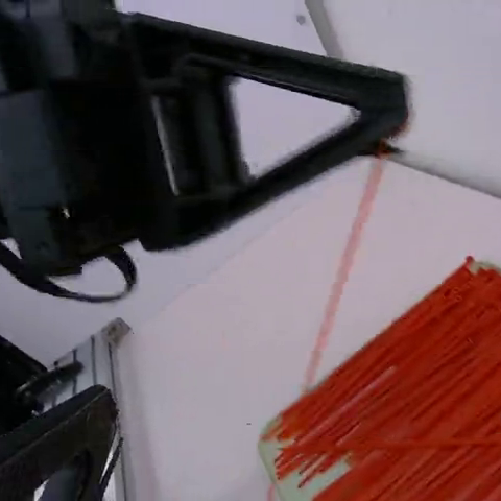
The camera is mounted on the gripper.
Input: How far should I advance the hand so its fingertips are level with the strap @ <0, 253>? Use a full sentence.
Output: Only counting the approach direction, the strap @ <0, 253> is forward of the fingertip plane by 5.7 centimeters.
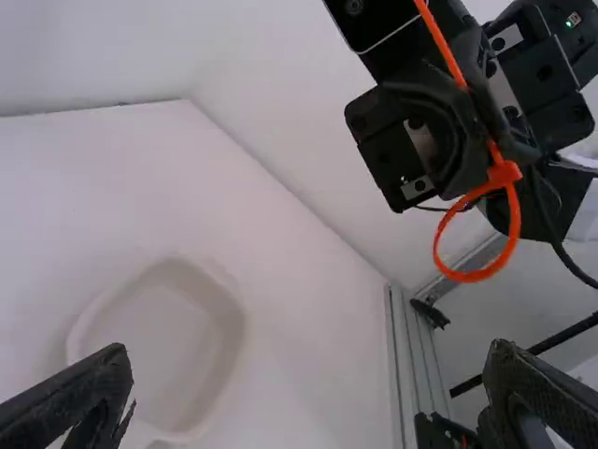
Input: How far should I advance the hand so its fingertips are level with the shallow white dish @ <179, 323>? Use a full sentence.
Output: Only counting the approach direction, the shallow white dish @ <179, 323> is forward of the fingertip plane by 24.6 centimeters.
